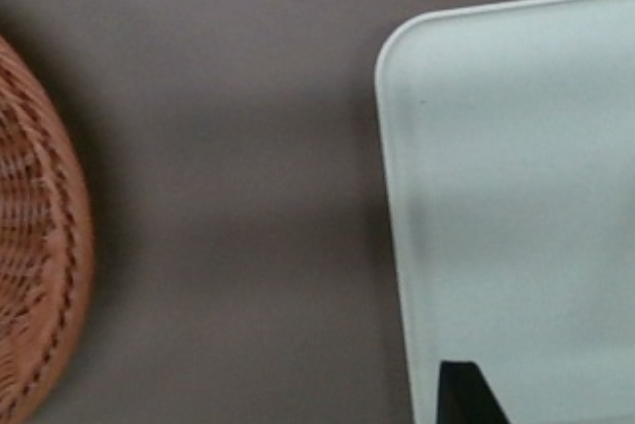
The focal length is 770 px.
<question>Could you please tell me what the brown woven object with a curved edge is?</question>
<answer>A wicker basket</answer>
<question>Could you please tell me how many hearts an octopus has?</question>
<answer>An octopus has three hearts.</answer>
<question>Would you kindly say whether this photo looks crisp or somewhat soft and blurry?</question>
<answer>Somewhat soft and blurry</answer>
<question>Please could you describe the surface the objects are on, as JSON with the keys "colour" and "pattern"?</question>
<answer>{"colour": "grey", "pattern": "plain"}</answer>
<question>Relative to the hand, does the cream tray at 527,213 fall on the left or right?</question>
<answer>Right.</answer>
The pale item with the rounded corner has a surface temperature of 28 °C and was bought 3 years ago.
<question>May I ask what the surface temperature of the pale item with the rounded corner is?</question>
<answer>28 °C</answer>
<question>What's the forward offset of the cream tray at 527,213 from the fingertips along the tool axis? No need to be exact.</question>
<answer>0.25 meters.</answer>
